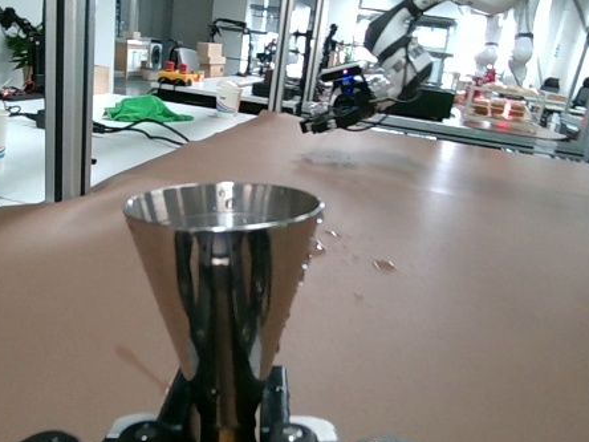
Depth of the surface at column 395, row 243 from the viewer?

about 25.7 inches

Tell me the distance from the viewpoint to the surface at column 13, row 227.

about 19.8 inches

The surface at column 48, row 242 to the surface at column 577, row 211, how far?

about 35.5 inches

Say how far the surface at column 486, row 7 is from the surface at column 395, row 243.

about 28.1 inches

